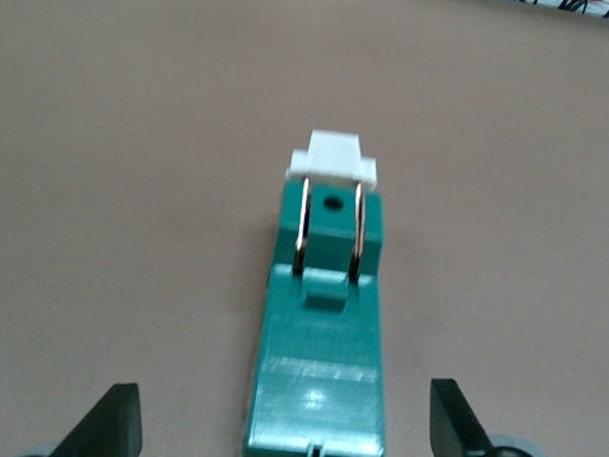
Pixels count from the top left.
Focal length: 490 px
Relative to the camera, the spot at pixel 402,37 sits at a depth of 413 millimetres.
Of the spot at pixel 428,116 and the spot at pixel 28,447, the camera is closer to the spot at pixel 28,447.
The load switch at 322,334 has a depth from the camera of 169 millimetres.
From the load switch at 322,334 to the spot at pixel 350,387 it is 20 millimetres.
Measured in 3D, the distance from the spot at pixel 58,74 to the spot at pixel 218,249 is 174 millimetres.
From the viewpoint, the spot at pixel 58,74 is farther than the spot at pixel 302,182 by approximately 106 millimetres.
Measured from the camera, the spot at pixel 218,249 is 230 millimetres away.
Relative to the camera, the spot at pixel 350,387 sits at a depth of 157 millimetres.
